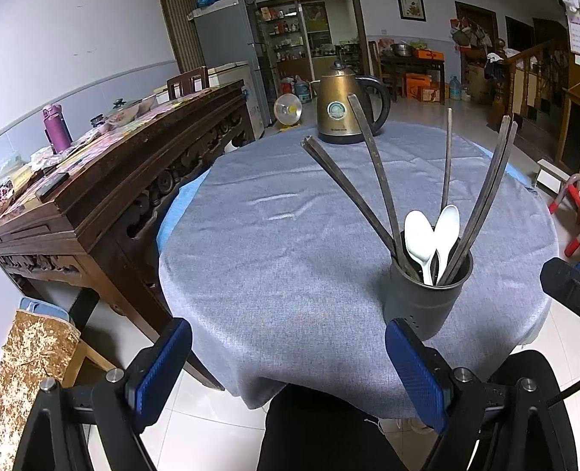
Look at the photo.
### Locate a brass-coloured kettle and estimate the distance from the camera (m). Answer in JSON.
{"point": [338, 109], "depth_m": 0.629}

### Point to the dark grey utensil holder. Answer in JSON.
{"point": [426, 298]}

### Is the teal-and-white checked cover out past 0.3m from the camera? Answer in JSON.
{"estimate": null}

